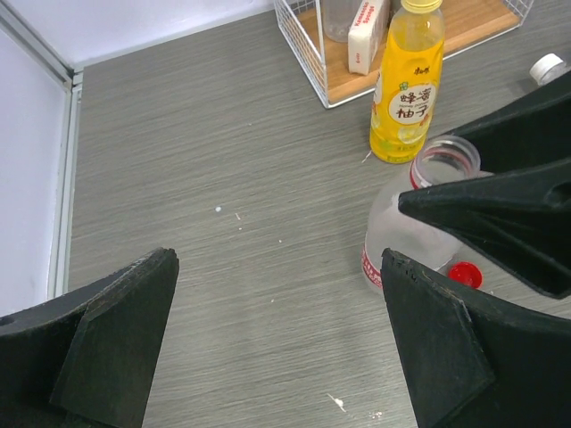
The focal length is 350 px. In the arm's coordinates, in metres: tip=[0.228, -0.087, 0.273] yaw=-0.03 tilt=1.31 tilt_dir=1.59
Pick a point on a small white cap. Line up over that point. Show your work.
Small white cap: at (540, 69)
Going straight down, the gripper lands at: (323, 329)
Gap right in the picture ≈ 0.277 m
Gap up in the picture ≈ 0.283 m
Picture right, in the arm's axes = (cos(yaw), sin(yaw)) = (cos(-0.03), sin(-0.03)) = (1.000, -0.030)
Picture up, in the arm's axes = (-sin(yaw), cos(yaw)) = (0.030, 1.000)
Move = gap right × picture right + gap up × picture up = 0.277 × (1.000, -0.030) + 0.283 × (0.030, 1.000) = (0.285, 0.275) m
Goal = tip + move = (0.228, -0.087) + (0.285, 0.275) = (0.513, 0.188) m
Distance to move = √(0.285² + 0.275²) = 0.396 m
Already lined up (within 0.02 m)? 0.396 ≥ 0.02, so no
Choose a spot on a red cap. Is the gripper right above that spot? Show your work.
Red cap: at (465, 272)
Going straight down, the gripper lands at: (323, 329)
Gap right in the picture ≈ 0.155 m
Gap up in the picture ≈ 0.053 m
Picture right, in the arm's axes = (cos(yaw), sin(yaw)) = (cos(-0.03), sin(-0.03)) = (1.000, -0.030)
Picture up, in the arm's axes = (-sin(yaw), cos(yaw)) = (0.030, 1.000)
Move = gap right × picture right + gap up × picture up = 0.155 × (1.000, -0.030) + 0.053 × (0.030, 1.000) = (0.157, 0.048) m
Goal = tip + move = (0.228, -0.087) + (0.157, 0.048) = (0.385, -0.039) m
Distance to move = √(0.157² + 0.048²) = 0.164 m
Lined up (within 0.02 m)? 0.164 ≥ 0.02, so no
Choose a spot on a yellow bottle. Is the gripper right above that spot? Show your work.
Yellow bottle: at (411, 66)
Going straight down, the gripper lands at: (323, 329)
Gap right in the picture ≈ 0.099 m
Gap up in the picture ≈ 0.200 m
Picture right, in the arm's axes = (cos(yaw), sin(yaw)) = (cos(-0.03), sin(-0.03)) = (1.000, -0.030)
Picture up, in the arm's axes = (-sin(yaw), cos(yaw)) = (0.030, 1.000)
Move = gap right × picture right + gap up × picture up = 0.099 × (1.000, -0.030) + 0.200 × (0.030, 1.000) = (0.105, 0.197) m
Goal = tip + move = (0.228, -0.087) + (0.105, 0.197) = (0.333, 0.110) m
Distance to move = √(0.105² + 0.197²) = 0.223 m
Lined up (within 0.02 m)? 0.223 ≥ 0.02, so no
